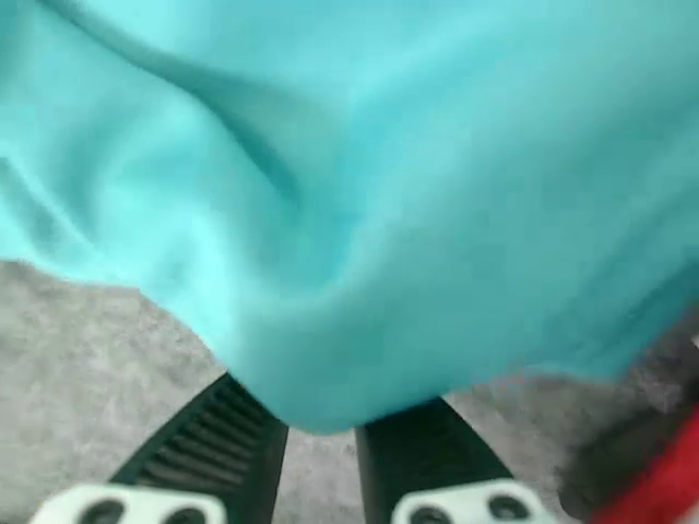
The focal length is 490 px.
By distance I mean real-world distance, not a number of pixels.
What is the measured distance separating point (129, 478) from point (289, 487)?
4.76 inches

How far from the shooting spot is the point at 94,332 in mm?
144

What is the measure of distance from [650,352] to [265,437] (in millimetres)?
104

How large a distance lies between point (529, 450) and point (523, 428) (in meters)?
0.01

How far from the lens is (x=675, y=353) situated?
5.20 inches

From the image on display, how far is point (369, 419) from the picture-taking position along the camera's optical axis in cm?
11.0

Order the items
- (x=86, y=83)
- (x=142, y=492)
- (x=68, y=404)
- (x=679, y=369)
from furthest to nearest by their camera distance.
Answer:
(x=68, y=404) > (x=679, y=369) > (x=86, y=83) > (x=142, y=492)

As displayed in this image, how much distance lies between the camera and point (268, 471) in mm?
93

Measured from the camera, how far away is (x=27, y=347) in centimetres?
15.0

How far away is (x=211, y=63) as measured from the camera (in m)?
0.10

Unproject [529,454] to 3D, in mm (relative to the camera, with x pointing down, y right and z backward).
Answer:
(64, 56, -165)

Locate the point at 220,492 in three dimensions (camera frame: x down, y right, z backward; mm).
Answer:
(37, -22, -79)

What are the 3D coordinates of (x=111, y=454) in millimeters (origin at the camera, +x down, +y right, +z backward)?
(71, -91, -181)

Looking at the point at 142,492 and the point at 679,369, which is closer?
the point at 142,492

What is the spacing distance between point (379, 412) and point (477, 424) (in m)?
0.06

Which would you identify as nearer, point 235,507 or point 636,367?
point 235,507

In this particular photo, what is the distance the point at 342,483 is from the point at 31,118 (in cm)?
15.1

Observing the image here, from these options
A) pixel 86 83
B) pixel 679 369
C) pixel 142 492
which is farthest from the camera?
pixel 679 369

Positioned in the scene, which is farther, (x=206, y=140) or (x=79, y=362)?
(x=79, y=362)

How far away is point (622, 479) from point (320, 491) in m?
0.10

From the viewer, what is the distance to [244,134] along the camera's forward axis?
100 millimetres

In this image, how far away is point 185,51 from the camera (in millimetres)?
94

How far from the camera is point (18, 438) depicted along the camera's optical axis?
18.0cm
